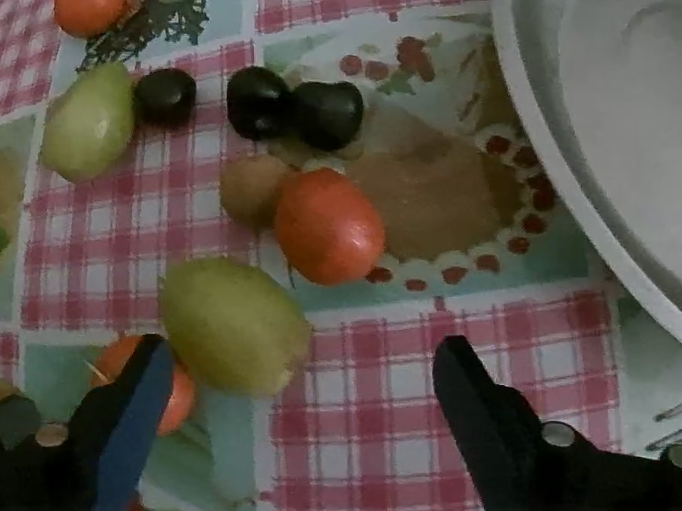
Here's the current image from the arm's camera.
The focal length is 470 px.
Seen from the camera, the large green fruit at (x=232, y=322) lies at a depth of 13.0 centimetres.
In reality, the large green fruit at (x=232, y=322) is 5.0 centimetres wide.
